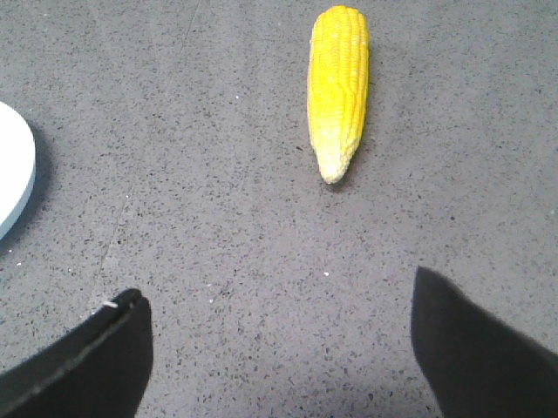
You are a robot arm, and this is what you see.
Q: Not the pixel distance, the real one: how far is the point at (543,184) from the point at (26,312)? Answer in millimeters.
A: 371
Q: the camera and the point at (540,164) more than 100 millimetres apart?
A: yep
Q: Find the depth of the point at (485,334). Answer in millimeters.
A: 84
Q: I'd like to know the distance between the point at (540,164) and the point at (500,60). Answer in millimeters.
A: 132
